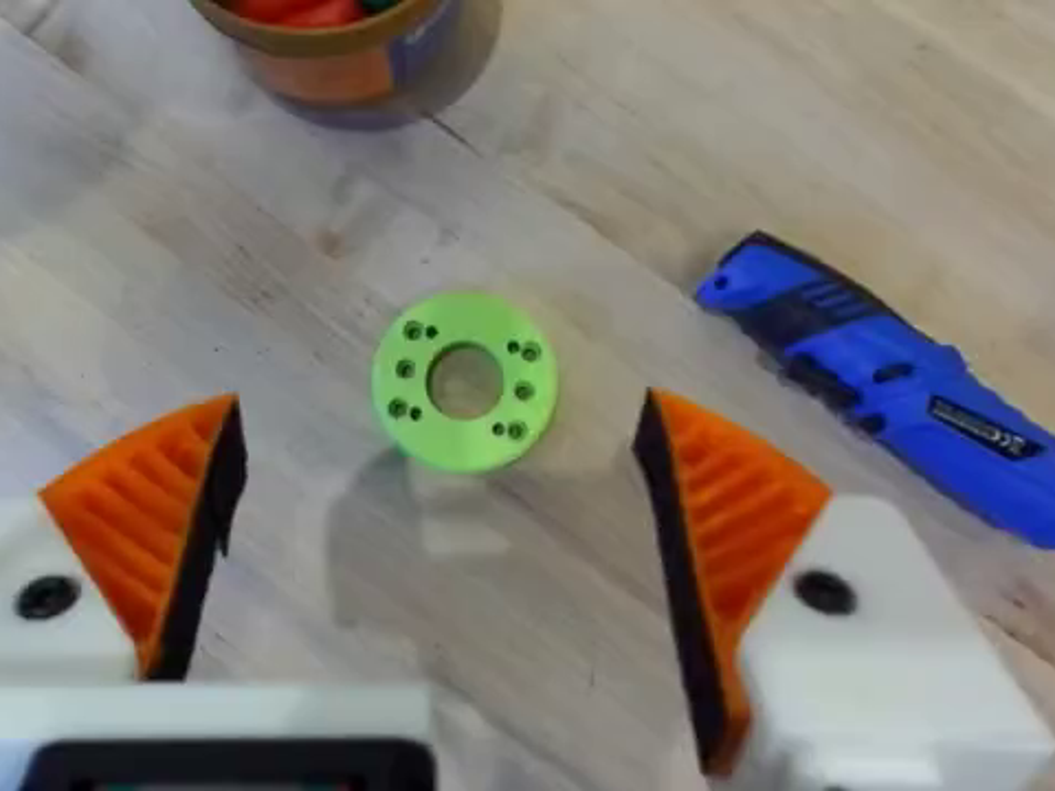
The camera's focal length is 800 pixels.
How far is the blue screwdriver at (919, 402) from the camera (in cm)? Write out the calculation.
True span: about 5.3 cm
Endpoints: (886, 447), (957, 352)
Span in the image = sqrt((957 - 886)^2 + (447 - 352)^2) = 119 px
Depth = focal length * true span / span in the image = 800 * 5.3 / 119 = 35.6 cm
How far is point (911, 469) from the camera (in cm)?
38.8
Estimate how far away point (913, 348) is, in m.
0.36
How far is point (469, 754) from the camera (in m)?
0.38
